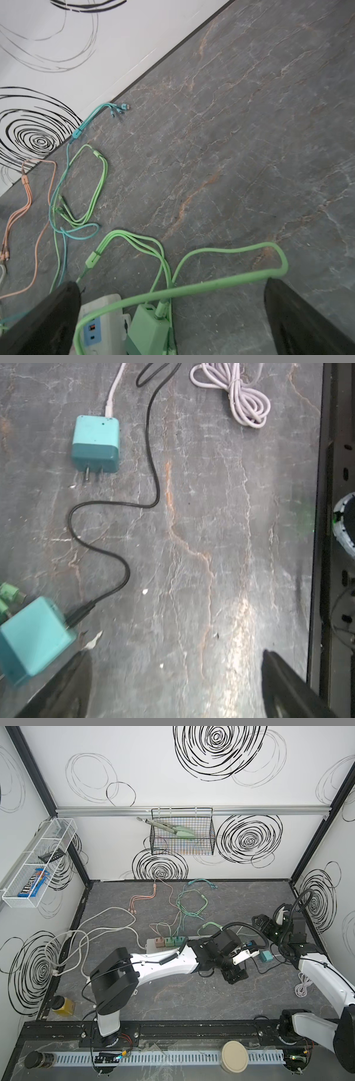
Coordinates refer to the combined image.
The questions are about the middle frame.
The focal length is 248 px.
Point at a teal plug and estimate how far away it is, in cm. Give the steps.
Location: (95, 443)
Endpoints: (72, 442), (119, 446)
Size in the image = sqrt((119 - 72)**2 + (446 - 442)**2) = 47 px
Actual size ~ 4.2 cm
Distance = focal length * actual size / size in the image = 248 * 4.2 / 47 = 22.2 cm
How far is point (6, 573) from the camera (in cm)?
21.1
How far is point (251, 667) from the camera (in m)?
0.215
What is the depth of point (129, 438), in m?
0.265
